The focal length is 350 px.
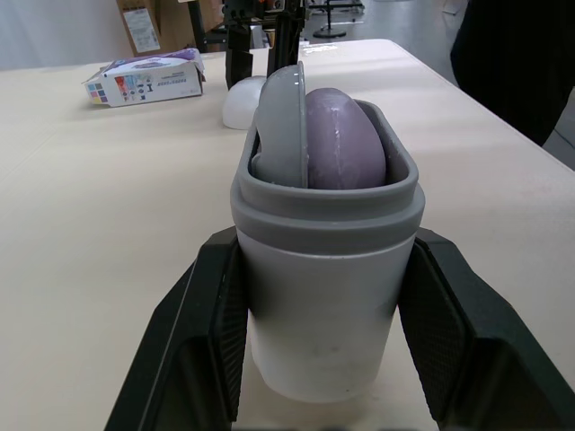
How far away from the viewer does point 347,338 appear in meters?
0.081

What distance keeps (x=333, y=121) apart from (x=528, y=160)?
233mm

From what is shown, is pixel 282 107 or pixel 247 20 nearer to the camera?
pixel 282 107

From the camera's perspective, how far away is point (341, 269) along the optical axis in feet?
0.217

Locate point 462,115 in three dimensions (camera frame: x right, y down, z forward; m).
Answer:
(0.156, -0.089, 0.312)

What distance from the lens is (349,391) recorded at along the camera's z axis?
9.3cm

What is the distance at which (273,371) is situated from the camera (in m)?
0.093

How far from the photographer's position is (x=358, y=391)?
9.4 centimetres

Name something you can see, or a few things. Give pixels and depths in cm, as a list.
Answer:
- purple soap bar [346, 135]: 7.6 cm

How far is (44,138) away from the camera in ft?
1.132

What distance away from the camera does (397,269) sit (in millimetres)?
75

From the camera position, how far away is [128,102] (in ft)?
1.252

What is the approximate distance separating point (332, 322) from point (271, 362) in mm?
25

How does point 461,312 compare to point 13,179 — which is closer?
point 461,312

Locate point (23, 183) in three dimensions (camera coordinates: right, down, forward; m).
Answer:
(-0.200, -0.024, 0.263)

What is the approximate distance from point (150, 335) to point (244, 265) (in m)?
0.025

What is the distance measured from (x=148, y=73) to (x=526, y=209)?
356 mm

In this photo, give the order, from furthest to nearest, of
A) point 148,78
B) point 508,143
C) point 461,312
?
1. point 148,78
2. point 508,143
3. point 461,312
